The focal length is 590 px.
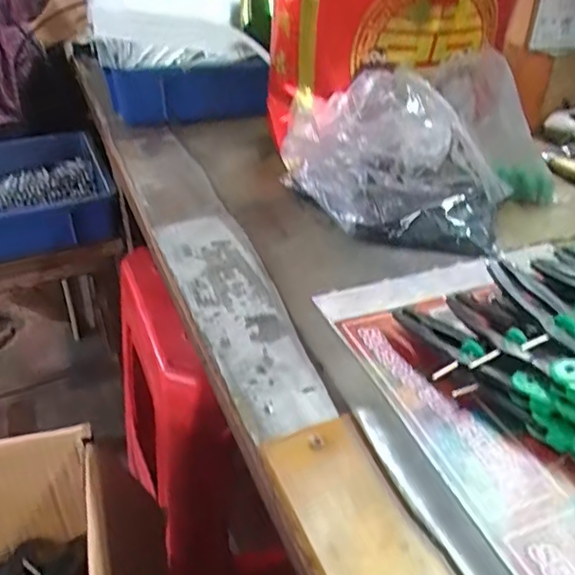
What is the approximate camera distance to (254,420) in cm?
35.4

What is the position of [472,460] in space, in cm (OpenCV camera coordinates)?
(10.5, 9.8, 33.1)

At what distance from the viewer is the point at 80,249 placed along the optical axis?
0.862 m

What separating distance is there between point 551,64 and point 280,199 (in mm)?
392

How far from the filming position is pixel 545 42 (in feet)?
2.368

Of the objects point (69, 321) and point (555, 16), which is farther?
point (69, 321)

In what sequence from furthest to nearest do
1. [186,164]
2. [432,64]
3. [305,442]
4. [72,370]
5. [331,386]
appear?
[72,370] > [186,164] > [432,64] > [331,386] > [305,442]

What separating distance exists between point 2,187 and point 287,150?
24.29 inches

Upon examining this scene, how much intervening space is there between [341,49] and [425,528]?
0.438m

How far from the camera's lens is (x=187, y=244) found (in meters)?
0.523

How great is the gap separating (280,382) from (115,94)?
52.5 cm

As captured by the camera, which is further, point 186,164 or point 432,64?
point 186,164

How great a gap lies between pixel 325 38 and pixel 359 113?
0.346ft

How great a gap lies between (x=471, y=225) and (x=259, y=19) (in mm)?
434

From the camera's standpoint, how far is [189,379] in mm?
583

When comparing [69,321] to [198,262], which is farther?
[69,321]

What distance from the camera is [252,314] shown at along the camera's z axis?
1.458ft

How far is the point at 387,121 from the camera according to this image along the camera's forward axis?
19.47 inches

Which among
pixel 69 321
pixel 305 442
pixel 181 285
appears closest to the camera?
pixel 305 442

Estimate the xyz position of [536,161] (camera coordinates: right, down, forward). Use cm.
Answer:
(23.6, -11.9, 55.7)

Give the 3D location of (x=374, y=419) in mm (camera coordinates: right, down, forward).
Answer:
(51, 78, 348)

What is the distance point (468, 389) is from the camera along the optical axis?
360 millimetres

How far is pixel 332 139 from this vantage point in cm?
51.7
